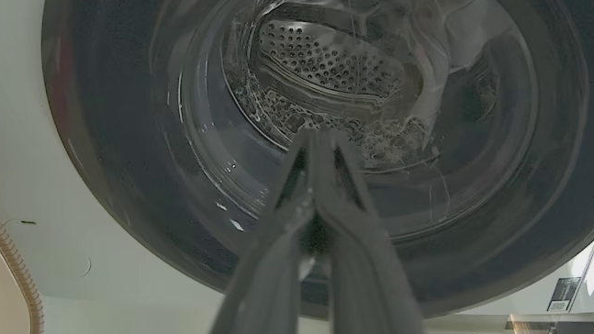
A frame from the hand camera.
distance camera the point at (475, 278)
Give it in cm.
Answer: 44.9 centimeters
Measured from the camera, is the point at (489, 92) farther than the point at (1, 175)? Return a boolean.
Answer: false
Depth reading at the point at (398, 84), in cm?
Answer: 39.9 centimeters
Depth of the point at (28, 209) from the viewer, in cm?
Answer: 50.5 centimeters
